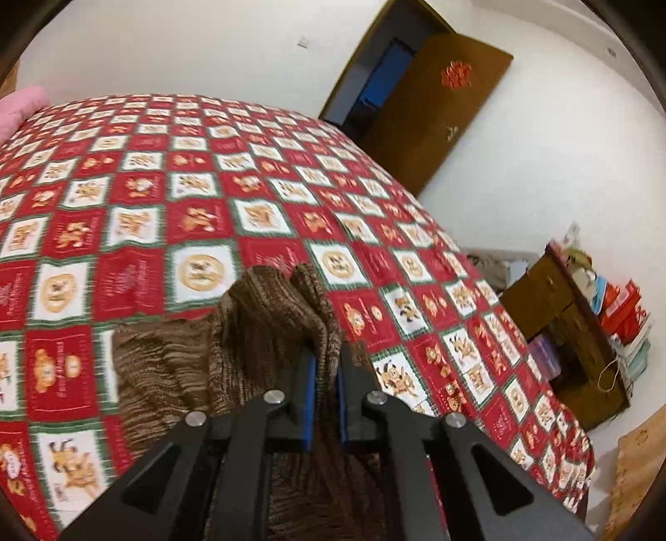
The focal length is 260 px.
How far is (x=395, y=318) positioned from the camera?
0.35 metres

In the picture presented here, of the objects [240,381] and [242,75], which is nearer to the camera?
[240,381]

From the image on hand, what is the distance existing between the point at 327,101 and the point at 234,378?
226.6 cm

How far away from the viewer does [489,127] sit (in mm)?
1484

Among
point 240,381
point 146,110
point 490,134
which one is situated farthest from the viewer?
point 490,134

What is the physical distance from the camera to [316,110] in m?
1.77

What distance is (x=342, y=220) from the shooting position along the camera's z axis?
1.485 ft

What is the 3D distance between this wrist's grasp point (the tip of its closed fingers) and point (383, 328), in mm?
211

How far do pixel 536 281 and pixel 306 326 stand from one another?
143.9 centimetres

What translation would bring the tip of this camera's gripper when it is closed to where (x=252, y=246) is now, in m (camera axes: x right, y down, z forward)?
(-0.090, -0.080, 0.177)

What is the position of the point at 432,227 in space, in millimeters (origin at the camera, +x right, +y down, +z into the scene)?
(304, -159, 666)

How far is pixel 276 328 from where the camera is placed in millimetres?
124

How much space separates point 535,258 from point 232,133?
1987 mm

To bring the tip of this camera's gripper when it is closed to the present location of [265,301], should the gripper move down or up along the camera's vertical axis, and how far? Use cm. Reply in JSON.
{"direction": "up", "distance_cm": 2.5}

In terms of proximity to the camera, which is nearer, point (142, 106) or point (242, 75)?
point (142, 106)

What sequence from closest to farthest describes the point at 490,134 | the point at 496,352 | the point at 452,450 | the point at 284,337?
the point at 452,450 → the point at 284,337 → the point at 496,352 → the point at 490,134

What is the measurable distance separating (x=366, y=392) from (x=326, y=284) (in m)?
0.25

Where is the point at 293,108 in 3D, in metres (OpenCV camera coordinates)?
(-0.251, -1.388, 1.669)

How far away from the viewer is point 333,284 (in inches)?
13.10

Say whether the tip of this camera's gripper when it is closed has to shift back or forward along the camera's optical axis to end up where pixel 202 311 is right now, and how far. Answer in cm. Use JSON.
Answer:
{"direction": "forward", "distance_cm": 10.0}

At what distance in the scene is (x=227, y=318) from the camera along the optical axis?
0.16 m

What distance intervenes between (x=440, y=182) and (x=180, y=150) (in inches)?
85.46

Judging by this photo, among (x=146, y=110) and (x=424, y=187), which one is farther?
(x=424, y=187)

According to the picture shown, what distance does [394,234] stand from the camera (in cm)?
51.7

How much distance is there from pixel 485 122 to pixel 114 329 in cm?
245.4

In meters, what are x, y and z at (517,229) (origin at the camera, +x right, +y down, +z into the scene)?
(1.449, -0.405, 1.492)

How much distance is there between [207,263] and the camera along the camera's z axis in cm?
26.6
